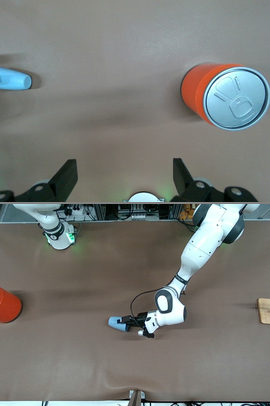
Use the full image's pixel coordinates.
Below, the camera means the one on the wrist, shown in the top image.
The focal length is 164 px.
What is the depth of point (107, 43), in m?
0.578
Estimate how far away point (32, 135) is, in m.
0.669
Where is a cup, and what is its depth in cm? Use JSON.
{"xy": [202, 92], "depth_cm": 41.3}
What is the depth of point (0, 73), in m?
0.557
